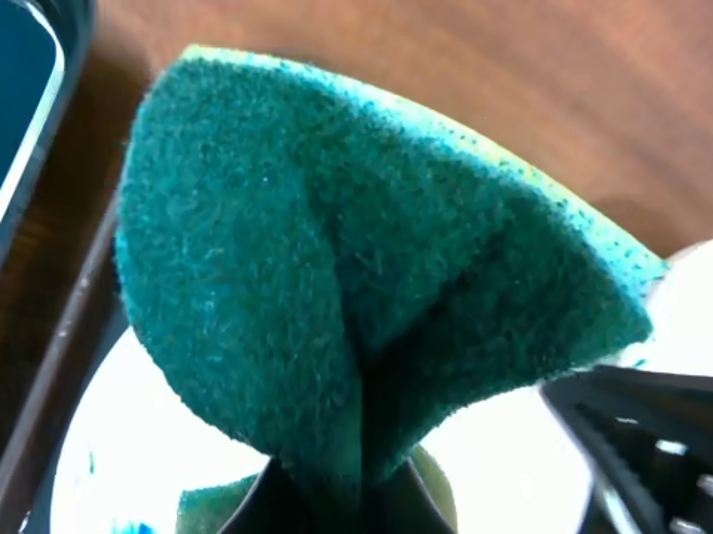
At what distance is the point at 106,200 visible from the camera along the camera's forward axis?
0.498 ft

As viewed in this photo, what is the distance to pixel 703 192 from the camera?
0.31 meters

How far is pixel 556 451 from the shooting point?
25.3 cm

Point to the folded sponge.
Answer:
(357, 282)

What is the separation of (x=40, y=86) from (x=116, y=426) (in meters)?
0.11

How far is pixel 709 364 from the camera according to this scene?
0.977 feet

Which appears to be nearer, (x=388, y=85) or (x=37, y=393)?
(x=37, y=393)

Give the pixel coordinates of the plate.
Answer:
(150, 432)

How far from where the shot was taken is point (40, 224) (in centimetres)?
14.3

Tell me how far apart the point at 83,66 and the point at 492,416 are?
219 millimetres

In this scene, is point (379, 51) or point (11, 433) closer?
point (11, 433)

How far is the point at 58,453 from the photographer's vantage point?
0.478ft

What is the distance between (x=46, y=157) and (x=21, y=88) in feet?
0.07

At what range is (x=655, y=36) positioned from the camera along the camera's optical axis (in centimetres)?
28.7

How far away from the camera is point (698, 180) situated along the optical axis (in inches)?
12.15

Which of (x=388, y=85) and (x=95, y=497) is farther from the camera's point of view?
(x=388, y=85)

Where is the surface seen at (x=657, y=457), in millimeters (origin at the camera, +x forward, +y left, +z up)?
(172, -106, -67)

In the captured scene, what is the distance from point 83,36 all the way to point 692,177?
0.34 meters

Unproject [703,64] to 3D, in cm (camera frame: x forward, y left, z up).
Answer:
(31.0, -22.0, 12.9)
